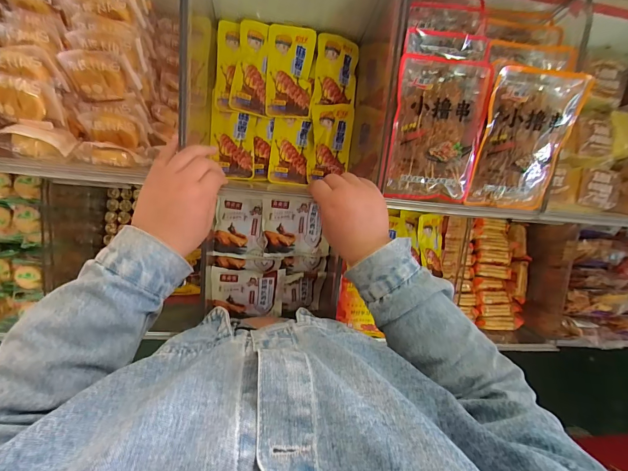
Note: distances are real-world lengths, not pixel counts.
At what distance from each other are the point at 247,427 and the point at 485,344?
0.887ft

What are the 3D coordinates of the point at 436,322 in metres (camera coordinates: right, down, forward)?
(0.133, 0.095, 0.355)

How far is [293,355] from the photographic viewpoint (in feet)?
0.87

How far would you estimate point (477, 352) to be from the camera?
1.134 ft

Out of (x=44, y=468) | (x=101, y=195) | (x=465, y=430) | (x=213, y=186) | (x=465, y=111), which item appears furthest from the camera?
(x=101, y=195)

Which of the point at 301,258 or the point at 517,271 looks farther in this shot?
the point at 517,271

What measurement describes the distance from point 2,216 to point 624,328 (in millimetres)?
1266

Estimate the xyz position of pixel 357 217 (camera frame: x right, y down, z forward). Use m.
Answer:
(0.048, -0.021, 0.364)

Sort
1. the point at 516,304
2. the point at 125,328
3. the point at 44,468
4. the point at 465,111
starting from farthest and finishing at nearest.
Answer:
the point at 516,304, the point at 465,111, the point at 125,328, the point at 44,468

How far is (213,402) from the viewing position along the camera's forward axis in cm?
23.5

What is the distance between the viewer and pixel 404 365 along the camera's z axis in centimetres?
32.1

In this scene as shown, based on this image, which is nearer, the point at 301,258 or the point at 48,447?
the point at 48,447

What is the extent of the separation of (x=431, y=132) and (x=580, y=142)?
31.3 cm

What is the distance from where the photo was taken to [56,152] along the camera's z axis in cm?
40.2

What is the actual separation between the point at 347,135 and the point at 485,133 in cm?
21.2

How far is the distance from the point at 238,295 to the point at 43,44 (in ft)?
1.53

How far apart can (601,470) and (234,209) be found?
0.58 metres

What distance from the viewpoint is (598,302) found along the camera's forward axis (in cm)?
69.2

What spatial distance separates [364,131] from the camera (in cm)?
54.6

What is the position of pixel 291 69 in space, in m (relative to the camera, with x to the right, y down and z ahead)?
(-0.035, -0.260, 0.508)

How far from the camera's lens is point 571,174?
52.6 cm

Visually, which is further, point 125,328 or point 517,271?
point 517,271

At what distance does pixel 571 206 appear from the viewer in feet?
1.79
